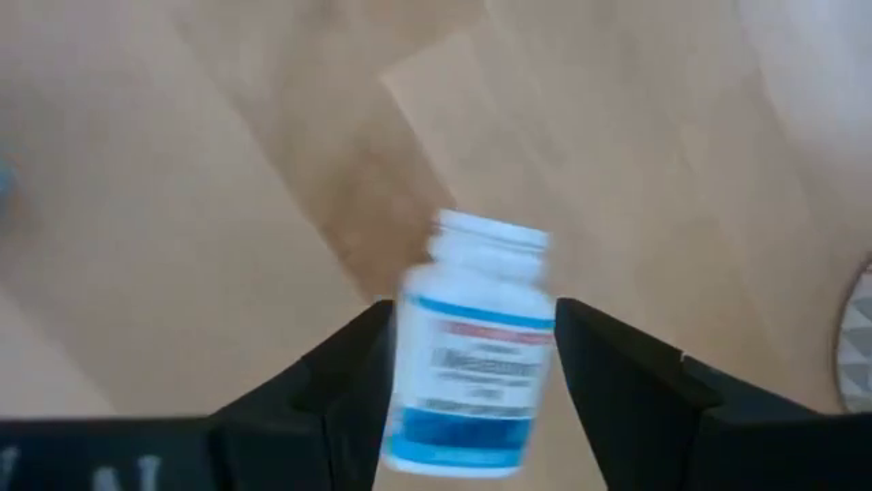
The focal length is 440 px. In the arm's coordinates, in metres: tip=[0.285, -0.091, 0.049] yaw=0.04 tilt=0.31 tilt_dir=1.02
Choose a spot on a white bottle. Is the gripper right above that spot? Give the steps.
White bottle: at (473, 307)
Going straight down, the gripper lands at: (454, 298)
Offset right in the picture ≈ 0.005 m
Offset up in the picture ≈ -0.003 m
Picture right, in the arm's axes = (cos(yaw), sin(yaw)) = (cos(0.04), sin(0.04)) = (0.999, 0.040)
Picture up, in the arm's axes = (-sin(yaw), cos(yaw)) = (-0.040, 0.999)
Move = offset right · picture right + offset up · picture up = 0.005 · (0.999, 0.040) + (-0.003) · (-0.040, 0.999) = (0.005, -0.003) m
Goal = tip + move = (0.285, -0.091) + (0.005, -0.003) = (0.290, -0.094) m
Length of the move = √(0.005² + (-0.003)²) = 0.006 m
Lined up (within 0.02 m)? 0.006 < 0.02, so yes
